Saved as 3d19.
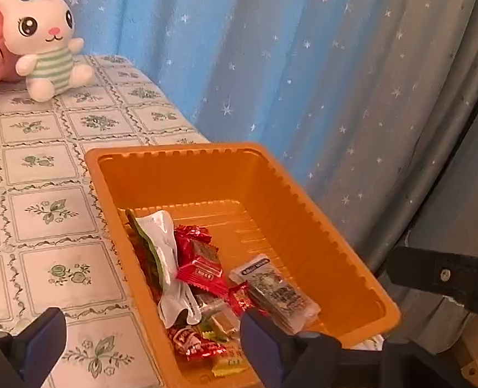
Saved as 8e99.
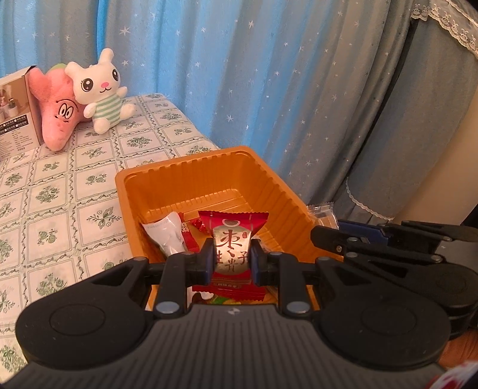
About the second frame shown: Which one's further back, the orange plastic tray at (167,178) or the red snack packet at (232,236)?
orange plastic tray
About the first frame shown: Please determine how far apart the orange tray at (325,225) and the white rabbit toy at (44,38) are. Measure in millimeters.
450
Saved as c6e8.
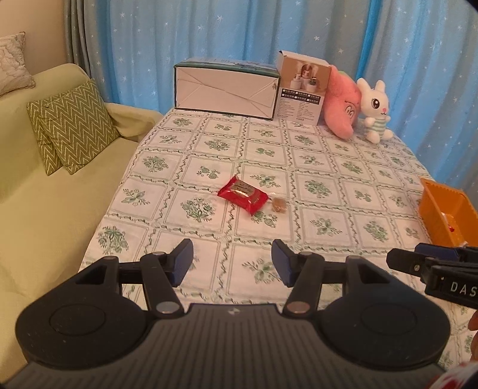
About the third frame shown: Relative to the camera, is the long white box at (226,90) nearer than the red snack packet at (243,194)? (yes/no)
No.
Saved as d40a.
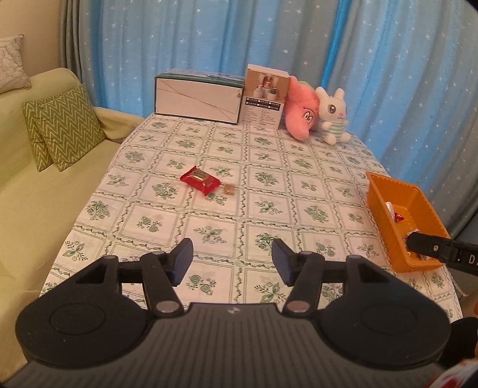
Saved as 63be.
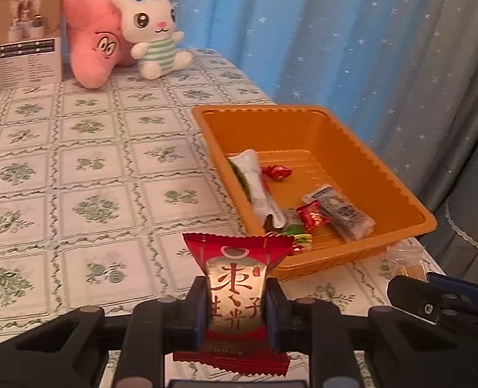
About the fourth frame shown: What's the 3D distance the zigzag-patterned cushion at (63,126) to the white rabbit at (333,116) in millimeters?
1186
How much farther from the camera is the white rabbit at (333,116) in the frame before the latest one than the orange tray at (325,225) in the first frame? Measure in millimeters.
230
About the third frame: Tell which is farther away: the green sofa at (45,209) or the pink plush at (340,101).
green sofa
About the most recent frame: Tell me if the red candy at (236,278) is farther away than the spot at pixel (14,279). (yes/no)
No.
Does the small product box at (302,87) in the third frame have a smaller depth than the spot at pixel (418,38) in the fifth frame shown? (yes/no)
Yes.
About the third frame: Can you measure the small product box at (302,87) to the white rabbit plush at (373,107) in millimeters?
214
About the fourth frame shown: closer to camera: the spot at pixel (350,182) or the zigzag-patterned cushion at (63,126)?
spot at pixel (350,182)
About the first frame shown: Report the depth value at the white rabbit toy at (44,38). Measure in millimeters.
511
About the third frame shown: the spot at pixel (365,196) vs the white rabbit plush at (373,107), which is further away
white rabbit plush at (373,107)
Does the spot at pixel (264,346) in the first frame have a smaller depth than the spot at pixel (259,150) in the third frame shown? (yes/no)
Yes.
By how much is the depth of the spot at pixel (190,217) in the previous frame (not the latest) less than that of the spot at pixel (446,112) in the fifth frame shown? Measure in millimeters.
657
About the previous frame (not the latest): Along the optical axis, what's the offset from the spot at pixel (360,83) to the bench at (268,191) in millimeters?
-264
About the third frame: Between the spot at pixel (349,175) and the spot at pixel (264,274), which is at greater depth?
spot at pixel (349,175)
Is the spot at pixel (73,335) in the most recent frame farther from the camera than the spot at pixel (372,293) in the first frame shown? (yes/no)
No.
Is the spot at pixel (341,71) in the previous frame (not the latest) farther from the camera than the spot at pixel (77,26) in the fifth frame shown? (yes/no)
Yes.
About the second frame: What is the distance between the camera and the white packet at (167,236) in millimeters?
238
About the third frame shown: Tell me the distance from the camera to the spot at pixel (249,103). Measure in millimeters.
551
